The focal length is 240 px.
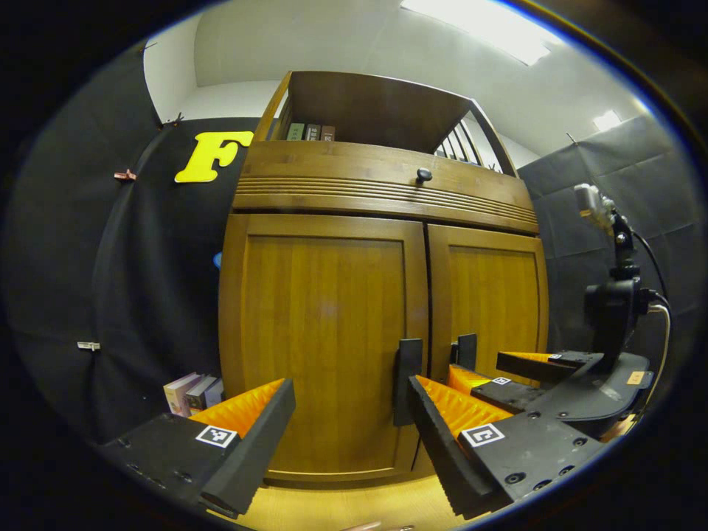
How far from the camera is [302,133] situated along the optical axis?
0.597 metres

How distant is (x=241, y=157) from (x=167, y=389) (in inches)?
35.25

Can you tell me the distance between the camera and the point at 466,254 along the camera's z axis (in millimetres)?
339

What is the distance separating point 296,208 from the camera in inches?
12.21

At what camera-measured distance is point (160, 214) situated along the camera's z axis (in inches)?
24.16

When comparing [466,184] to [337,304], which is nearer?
[337,304]

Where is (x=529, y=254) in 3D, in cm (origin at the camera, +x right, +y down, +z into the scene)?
(33.0, -2.4, 35.6)

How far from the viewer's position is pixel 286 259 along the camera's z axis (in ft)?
0.974

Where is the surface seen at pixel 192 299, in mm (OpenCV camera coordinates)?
(-509, 118, 611)

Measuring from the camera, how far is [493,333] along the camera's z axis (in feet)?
1.048

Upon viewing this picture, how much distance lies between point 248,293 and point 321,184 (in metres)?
0.201

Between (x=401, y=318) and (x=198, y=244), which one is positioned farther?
(x=198, y=244)

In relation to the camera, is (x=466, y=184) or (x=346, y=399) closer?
(x=346, y=399)

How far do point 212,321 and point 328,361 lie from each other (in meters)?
0.530

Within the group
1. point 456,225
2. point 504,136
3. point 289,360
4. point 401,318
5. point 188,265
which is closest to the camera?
point 289,360

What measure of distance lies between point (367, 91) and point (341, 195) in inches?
21.17

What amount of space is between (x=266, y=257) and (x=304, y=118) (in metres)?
0.674

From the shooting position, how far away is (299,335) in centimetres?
28.1

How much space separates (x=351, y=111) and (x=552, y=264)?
1152 millimetres

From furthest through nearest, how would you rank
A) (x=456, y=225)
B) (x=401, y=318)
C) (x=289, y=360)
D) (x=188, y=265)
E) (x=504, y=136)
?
(x=504, y=136) → (x=188, y=265) → (x=456, y=225) → (x=401, y=318) → (x=289, y=360)

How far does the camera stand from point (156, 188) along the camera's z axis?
24.37 inches

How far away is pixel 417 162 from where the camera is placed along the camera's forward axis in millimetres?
367

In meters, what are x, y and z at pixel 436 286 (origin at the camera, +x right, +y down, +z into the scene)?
(0.118, 0.034, 0.322)
